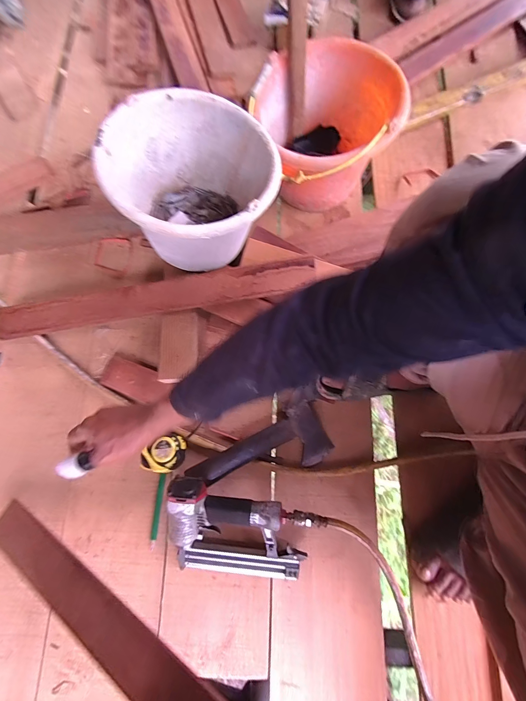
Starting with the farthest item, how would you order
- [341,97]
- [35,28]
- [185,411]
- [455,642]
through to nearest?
[35,28], [341,97], [455,642], [185,411]

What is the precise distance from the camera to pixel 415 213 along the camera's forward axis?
9.82 inches

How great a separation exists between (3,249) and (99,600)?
73.9 cm

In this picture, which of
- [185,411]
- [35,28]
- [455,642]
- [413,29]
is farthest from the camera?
[35,28]

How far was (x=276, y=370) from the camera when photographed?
304 millimetres

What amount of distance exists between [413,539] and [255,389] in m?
0.456

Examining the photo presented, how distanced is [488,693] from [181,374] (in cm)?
76.5

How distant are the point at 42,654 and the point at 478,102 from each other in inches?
58.58

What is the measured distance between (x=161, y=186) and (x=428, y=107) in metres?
0.675

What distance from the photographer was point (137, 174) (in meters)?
0.560

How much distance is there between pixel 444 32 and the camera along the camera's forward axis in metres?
0.799

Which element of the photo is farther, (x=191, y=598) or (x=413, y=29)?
(x=413, y=29)

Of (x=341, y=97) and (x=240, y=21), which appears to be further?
(x=240, y=21)

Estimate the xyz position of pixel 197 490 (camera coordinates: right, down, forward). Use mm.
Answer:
(-109, 231, 503)

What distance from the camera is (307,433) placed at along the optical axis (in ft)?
1.986

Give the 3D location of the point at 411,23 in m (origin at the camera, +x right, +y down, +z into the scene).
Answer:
(0.390, -0.861, 0.802)

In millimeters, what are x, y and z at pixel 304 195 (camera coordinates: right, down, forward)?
(88, -327, 641)

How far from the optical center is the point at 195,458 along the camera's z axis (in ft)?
1.983

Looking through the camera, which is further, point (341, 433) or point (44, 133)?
point (44, 133)

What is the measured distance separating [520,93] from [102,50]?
1.121 metres

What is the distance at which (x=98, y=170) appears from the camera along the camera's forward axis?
45.0 cm

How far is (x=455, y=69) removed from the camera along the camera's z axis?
798 mm

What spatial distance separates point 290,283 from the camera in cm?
56.6
